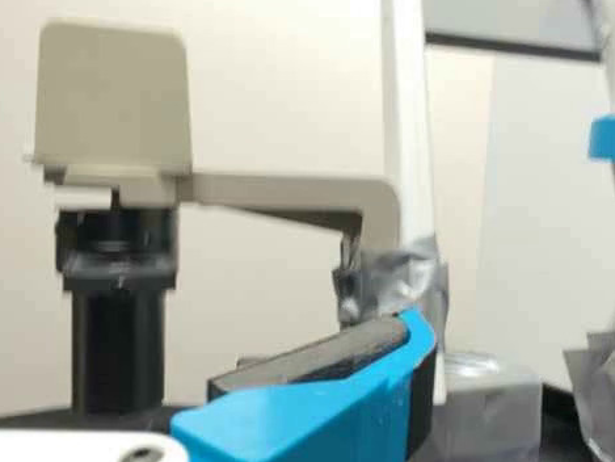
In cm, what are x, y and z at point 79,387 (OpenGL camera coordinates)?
(-11.3, -7.9, -29.5)

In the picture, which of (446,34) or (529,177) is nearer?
(446,34)

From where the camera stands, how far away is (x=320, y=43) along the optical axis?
1.044 m

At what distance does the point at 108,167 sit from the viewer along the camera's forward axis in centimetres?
28.3

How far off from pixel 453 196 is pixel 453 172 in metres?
0.047

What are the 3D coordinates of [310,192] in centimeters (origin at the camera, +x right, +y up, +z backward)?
(0.2, 2.1, -31.4)

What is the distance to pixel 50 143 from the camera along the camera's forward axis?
27.8 cm

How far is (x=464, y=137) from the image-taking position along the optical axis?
112.2cm

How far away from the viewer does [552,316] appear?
593 mm

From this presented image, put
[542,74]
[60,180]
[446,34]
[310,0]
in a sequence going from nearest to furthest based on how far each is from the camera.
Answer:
[60,180] < [446,34] < [542,74] < [310,0]

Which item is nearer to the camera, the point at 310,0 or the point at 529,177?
the point at 529,177

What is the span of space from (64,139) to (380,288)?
0.174 metres

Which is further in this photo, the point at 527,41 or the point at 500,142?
the point at 500,142

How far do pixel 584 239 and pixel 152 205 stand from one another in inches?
17.57

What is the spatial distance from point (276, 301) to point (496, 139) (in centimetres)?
55.0

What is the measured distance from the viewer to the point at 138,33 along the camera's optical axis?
0.942 ft

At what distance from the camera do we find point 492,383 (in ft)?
1.090

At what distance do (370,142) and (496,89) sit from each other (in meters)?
0.402

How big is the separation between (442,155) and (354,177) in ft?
2.752

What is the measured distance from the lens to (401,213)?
0.326 m

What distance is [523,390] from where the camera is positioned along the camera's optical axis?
0.334 meters

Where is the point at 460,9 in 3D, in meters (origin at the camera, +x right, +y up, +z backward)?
(0.100, 0.144, -0.373)

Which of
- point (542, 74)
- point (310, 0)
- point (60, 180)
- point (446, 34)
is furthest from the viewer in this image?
point (310, 0)
